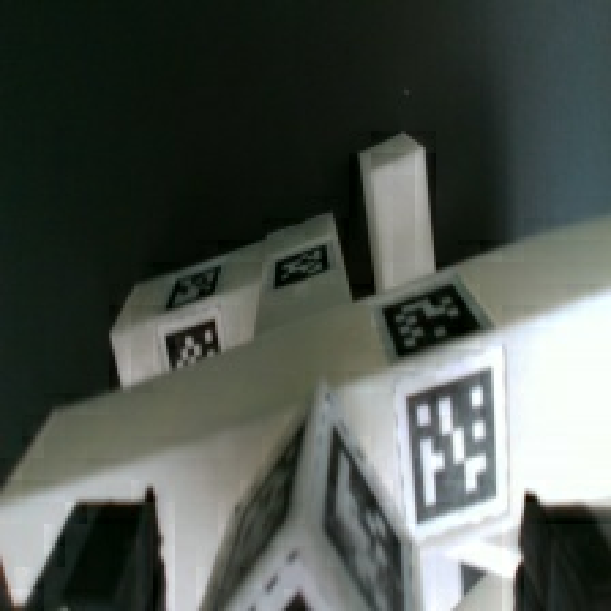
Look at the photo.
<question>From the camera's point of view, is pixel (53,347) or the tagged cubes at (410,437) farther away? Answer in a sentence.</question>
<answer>Between pixel (53,347) and the tagged cubes at (410,437), the one that lies farther from the camera is pixel (53,347).</answer>
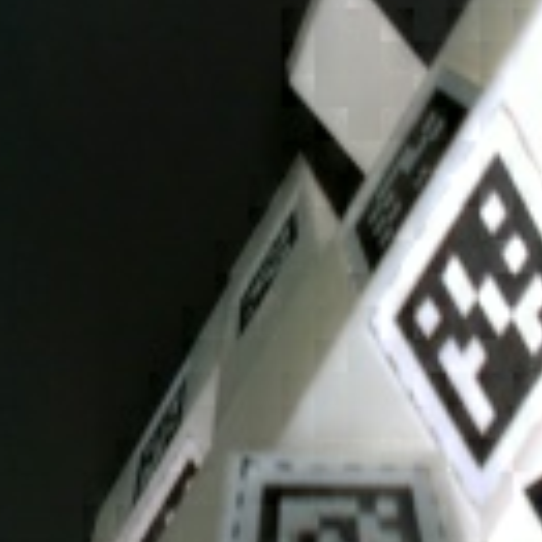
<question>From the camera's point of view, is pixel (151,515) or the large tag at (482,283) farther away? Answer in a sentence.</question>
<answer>Between pixel (151,515) and the large tag at (482,283), the one that lies farther from the camera is pixel (151,515).</answer>
